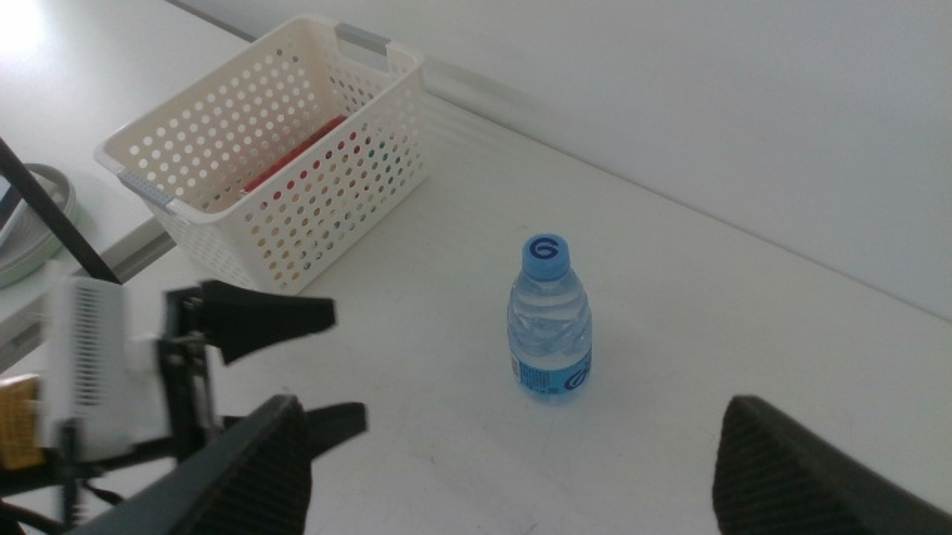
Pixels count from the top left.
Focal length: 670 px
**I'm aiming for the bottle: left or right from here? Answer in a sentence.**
That's right.

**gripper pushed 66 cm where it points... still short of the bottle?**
No.

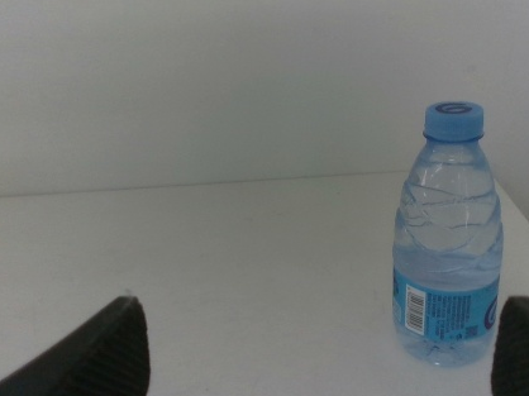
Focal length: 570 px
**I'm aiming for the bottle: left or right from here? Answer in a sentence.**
That's right.

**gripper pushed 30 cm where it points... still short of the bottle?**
No.

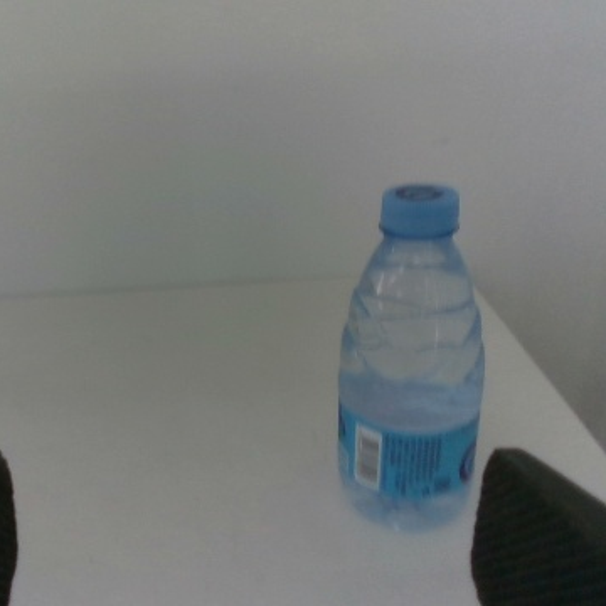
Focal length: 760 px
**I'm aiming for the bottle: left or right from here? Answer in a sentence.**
That's right.

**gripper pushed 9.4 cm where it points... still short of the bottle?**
Yes.

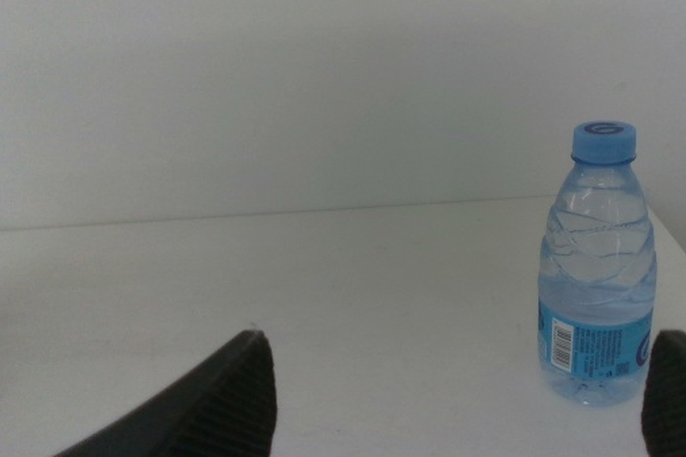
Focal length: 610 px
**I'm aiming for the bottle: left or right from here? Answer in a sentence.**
That's right.

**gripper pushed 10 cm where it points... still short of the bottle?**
Yes.

